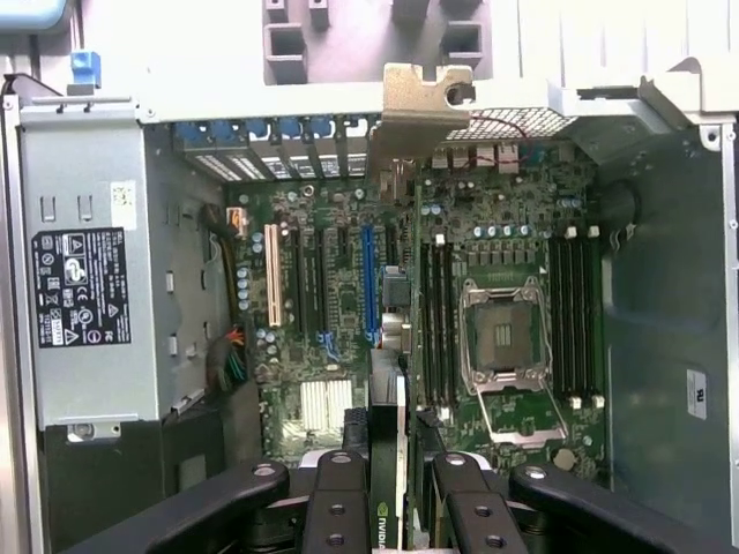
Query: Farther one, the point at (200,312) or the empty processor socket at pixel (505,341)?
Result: The empty processor socket at pixel (505,341) sits farther back.
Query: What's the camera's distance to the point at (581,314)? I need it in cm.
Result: About 40.1 centimeters.
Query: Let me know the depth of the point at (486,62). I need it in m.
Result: I'd say 0.412 meters.
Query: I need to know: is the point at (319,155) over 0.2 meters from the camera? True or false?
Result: True
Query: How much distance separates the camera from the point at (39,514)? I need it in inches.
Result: Maybe 9.7 inches.
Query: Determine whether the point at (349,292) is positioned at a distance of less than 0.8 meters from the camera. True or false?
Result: True
